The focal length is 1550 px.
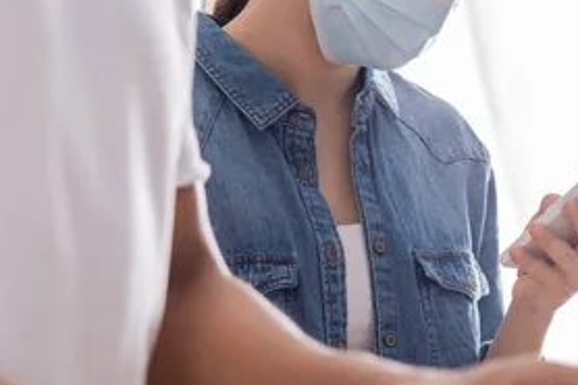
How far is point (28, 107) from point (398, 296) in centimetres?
89

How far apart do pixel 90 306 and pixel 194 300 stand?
7.0 inches

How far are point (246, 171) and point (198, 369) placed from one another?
0.65 m

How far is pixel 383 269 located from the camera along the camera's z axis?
5.16 feet

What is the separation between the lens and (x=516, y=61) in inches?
111

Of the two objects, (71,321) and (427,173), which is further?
(427,173)

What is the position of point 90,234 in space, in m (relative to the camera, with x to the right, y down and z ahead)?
(-0.10, 0.02, 0.76)

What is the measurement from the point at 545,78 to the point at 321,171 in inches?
50.0

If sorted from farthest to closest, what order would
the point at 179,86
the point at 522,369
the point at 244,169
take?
the point at 244,169 → the point at 179,86 → the point at 522,369

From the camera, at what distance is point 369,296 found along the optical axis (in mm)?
1560

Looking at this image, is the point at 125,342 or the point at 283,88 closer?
the point at 125,342

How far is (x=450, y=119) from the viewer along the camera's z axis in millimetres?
1796

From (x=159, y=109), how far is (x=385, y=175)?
845mm

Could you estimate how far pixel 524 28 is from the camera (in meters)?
2.81

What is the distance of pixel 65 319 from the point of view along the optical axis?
29.2 inches

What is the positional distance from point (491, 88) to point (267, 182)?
1364 millimetres

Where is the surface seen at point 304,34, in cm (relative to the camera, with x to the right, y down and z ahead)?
(2, -17, 171)

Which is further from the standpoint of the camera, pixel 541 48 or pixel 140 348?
pixel 541 48

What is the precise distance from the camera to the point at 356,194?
5.32 ft

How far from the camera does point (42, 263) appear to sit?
0.73 meters

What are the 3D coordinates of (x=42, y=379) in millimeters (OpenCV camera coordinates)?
(-118, 90, 736)

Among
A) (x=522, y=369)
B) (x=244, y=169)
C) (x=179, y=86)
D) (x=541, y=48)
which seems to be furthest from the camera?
(x=541, y=48)

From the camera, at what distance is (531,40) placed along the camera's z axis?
111 inches
